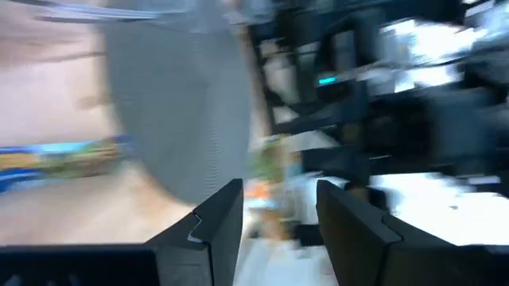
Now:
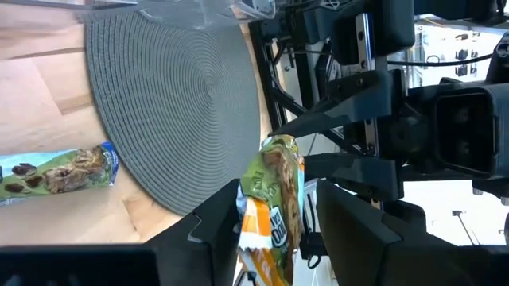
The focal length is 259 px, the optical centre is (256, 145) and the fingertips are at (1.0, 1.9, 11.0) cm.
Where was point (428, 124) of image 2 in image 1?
[397, 124]
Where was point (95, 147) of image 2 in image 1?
[110, 137]
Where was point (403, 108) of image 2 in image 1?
[377, 111]
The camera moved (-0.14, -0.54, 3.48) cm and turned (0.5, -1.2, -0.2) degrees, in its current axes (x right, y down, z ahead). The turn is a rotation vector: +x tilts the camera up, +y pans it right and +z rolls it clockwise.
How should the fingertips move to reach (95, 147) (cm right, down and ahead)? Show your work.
In image 1: (110, 137)
Lens distortion: small
Corrected for the turn = (110, 137) rotated by (-0.5, 1.2, 0.2) degrees = (117, 139)
Shift in x = 117 - 95 = 22 px
Pixels from centre = 117 - 256 = -139 px
Depth = (focal length * move right - pixels from centre * move ahead) / shift = (259 * (-0.14) - (-139) * 3.48) / 22 = (-36.26 - (-483.72)) / 22 = 447.46 / 22 = 20.3 cm
Right of the camera ≈ -12.8 cm
Down from the camera ≈ 0.1 cm
From the fingertips = (right, down, depth) - fingertips = (-12.8, 0.1, 20.3) - (1.0, 1.9, 11.0) = (-13.8, -1.8, 9.3) cm
Between the fingers? no
